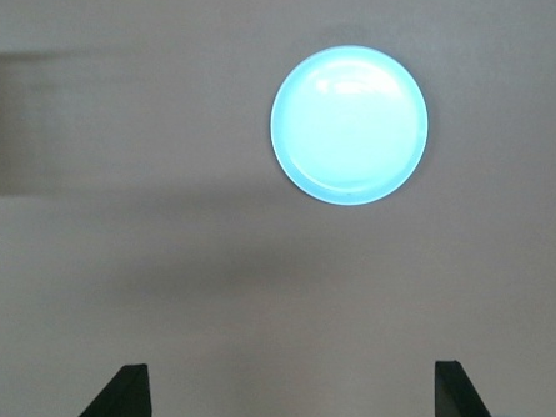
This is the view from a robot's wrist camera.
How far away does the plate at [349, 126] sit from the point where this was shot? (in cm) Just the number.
57.7
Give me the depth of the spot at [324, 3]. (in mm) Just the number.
553
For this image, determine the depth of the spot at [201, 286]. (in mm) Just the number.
641
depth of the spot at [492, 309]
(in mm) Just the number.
606
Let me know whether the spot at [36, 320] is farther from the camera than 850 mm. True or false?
false
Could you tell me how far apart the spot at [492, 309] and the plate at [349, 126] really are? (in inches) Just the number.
11.9
